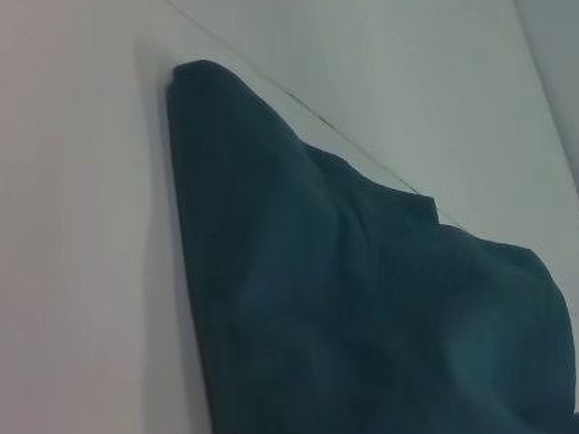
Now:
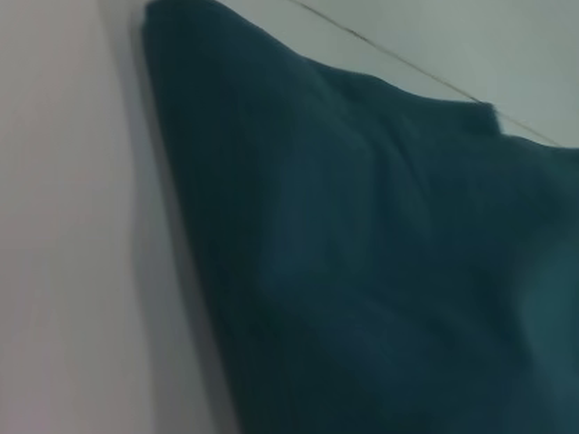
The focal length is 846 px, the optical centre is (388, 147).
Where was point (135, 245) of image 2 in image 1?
[153, 264]
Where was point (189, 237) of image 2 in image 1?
[193, 264]
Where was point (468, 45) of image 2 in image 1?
[413, 143]
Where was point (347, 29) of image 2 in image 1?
[319, 115]
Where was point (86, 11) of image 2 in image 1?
[128, 71]
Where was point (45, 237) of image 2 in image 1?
[90, 245]
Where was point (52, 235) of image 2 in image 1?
[95, 245]
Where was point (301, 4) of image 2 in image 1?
[285, 89]
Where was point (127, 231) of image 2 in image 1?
[148, 251]
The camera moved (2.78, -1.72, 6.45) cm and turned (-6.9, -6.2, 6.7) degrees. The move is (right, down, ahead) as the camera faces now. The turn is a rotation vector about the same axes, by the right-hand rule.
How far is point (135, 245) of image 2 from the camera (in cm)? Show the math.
Same point in image 1: (153, 264)
Lens distortion: small
Without the rotation = (153, 264) rotated by (6.9, 6.2, -6.7) degrees = (260, 180)
Shift in x = 260 - 135 = 125 px
Pixels from centre = 260 - 388 = -128 px
Depth = (focal length × move right - pixels from centre × move ahead) / shift = (846 × 2.78 - (-128) × 6.45) / 125 = (2351.88 - (-825.6)) / 125 = 3177.48 / 125 = 25.4 cm
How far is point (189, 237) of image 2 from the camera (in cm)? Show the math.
Same point in image 1: (193, 264)
Lens distortion: small
Without the rotation = (193, 264) rotated by (6.9, 6.2, -6.7) degrees = (297, 176)
Shift in x = 297 - 189 = 108 px
Pixels from centre = 297 - 388 = -91 px
Depth = (focal length × move right - pixels from centre × move ahead) / shift = (846 × 2.78 - (-91) × 6.45) / 108 = (2351.88 - (-586.95)) / 108 = 2938.83 / 108 = 27.2 cm
